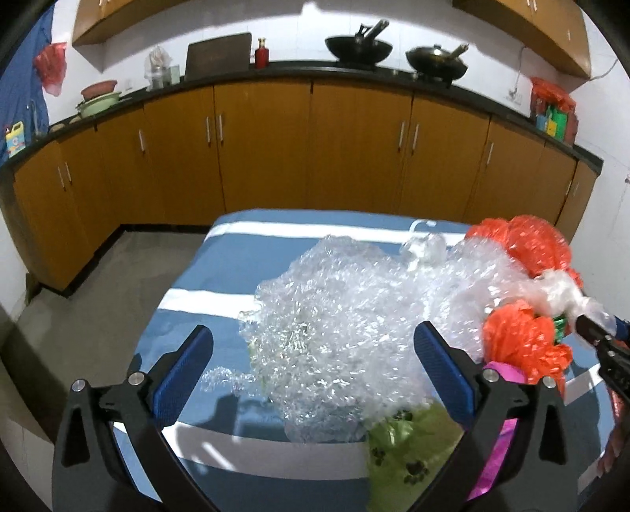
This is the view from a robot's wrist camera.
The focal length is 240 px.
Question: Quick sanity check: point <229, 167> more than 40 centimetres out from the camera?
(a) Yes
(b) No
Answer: (a)

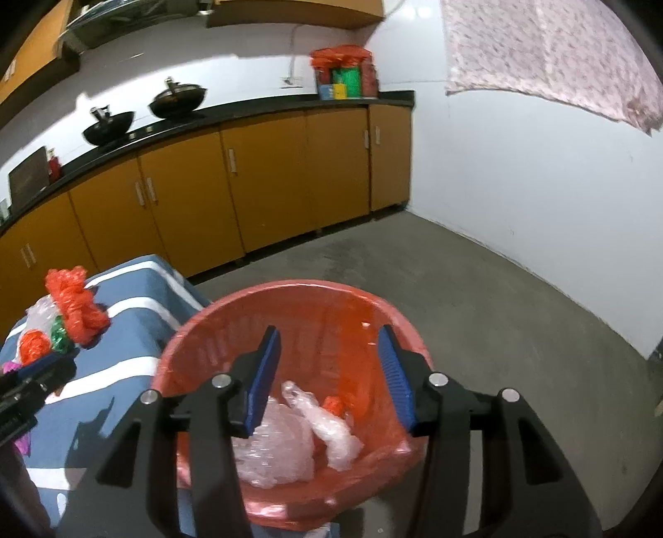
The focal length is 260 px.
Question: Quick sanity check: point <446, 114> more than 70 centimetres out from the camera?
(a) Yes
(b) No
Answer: (a)

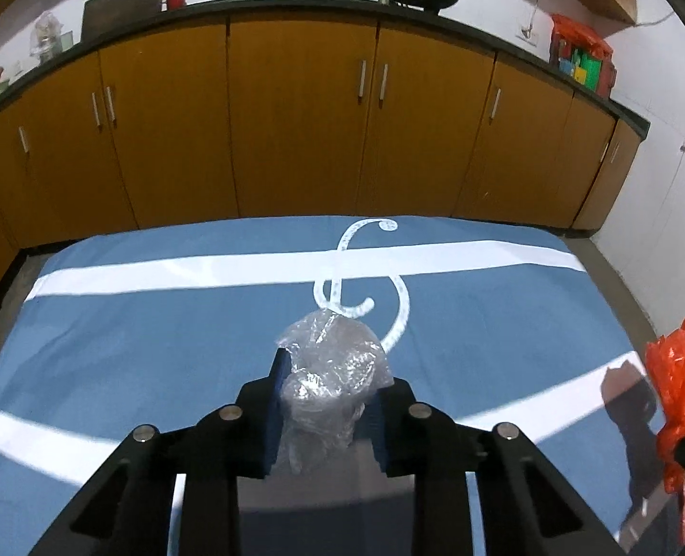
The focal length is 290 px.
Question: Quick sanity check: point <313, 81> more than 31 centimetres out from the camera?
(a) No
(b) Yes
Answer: (b)

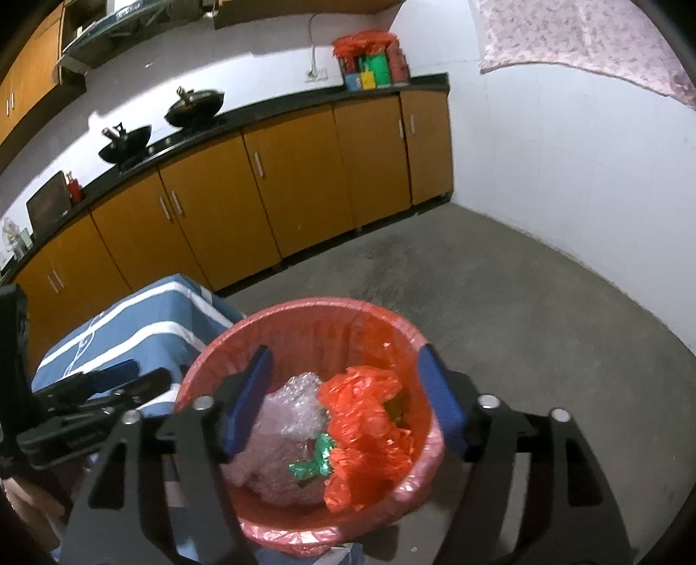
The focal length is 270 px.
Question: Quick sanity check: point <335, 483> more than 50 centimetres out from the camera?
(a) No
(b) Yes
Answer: (a)

